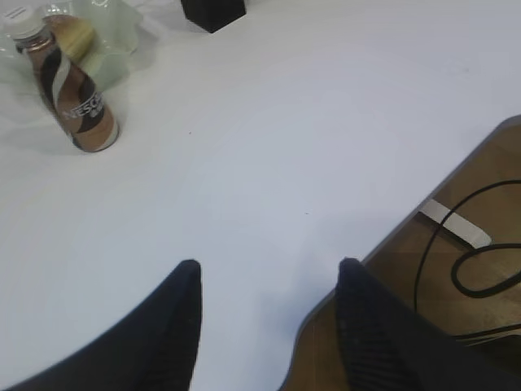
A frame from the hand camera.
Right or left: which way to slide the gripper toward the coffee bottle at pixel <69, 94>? I'm going with left.
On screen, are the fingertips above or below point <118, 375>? The fingertips appear above point <118, 375> in the image.
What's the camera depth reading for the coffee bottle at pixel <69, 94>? I'd estimate 41.8 centimetres.
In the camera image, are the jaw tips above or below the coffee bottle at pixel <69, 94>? The jaw tips appear below the coffee bottle at pixel <69, 94> in the camera image.
